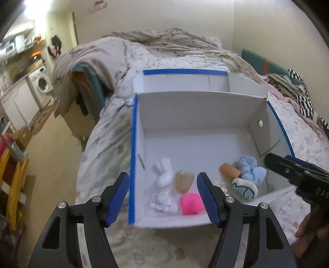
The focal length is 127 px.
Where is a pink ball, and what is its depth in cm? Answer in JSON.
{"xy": [192, 202], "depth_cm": 21.2}
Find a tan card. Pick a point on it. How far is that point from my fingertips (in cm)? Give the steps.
Where the fingertips would meet: at (162, 173), depth ≈ 13.1 cm
Tan card: at (183, 181), depth ≈ 25.0 cm
Ahead = object depth − fingertip depth = 25.0 − 13.1 = 11.9 cm
Right of the fingertips ≈ 4.3 cm
Down from the fingertips ≈ 5.0 cm
Straight-line distance = √(ahead² + right² + down²) = √(11.9² + 4.3² + 5.0²) = 13.6 cm
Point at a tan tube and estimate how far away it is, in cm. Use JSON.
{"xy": [229, 170], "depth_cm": 25.3}
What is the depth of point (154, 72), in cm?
41.5
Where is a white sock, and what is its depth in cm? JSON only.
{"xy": [164, 175], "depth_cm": 26.8}
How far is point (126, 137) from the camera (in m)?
0.36
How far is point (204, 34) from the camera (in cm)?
112.5
